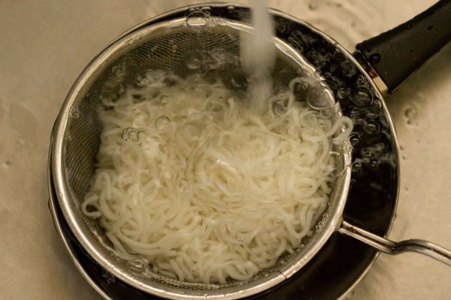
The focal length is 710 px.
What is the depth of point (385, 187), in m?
0.433
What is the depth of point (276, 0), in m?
0.523
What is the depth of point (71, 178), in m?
0.419
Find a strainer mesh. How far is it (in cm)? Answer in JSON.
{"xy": [125, 76], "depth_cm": 45.0}
